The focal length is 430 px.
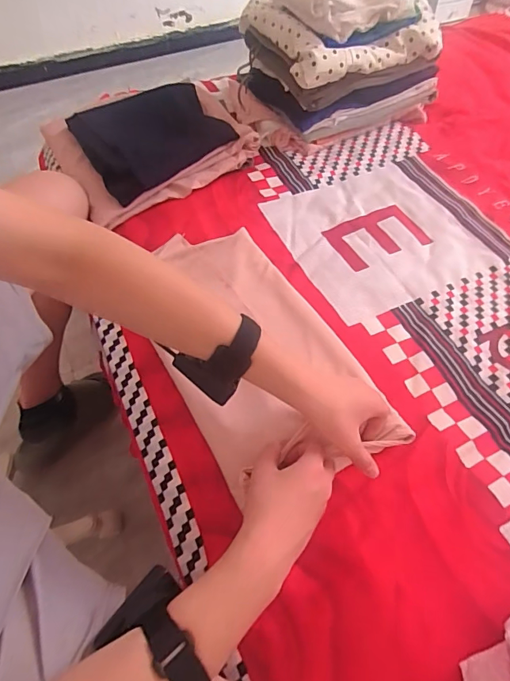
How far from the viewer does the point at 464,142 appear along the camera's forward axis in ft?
2.783

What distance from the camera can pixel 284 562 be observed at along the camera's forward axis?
37.5 cm

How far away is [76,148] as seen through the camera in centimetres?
79.5

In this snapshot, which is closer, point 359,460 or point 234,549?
point 234,549

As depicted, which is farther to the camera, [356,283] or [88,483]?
[88,483]

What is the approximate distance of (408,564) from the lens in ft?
1.453

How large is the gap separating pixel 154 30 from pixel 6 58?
0.758 metres

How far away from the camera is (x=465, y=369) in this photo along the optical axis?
1.882 feet

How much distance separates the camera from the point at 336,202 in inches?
30.50

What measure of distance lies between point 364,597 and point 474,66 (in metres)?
1.216

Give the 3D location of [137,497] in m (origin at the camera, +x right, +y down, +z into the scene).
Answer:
(-0.247, 0.331, 0.961)

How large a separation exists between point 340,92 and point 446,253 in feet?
1.230

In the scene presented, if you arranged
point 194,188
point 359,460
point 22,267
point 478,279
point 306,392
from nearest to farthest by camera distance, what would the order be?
1. point 22,267
2. point 306,392
3. point 359,460
4. point 478,279
5. point 194,188

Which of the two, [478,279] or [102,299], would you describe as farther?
[478,279]

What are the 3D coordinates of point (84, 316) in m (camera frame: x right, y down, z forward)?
(-0.436, -0.070, 1.138)

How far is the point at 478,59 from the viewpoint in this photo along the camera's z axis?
3.434 feet

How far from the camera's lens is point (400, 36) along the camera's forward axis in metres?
0.764

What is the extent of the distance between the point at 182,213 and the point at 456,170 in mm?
545

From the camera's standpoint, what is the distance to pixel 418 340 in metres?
0.597

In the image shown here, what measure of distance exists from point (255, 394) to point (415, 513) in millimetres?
223

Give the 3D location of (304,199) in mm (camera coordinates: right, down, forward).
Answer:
(96, -267, 779)

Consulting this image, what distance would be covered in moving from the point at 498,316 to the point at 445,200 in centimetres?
26.2

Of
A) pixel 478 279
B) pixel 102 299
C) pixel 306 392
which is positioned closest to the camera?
pixel 102 299
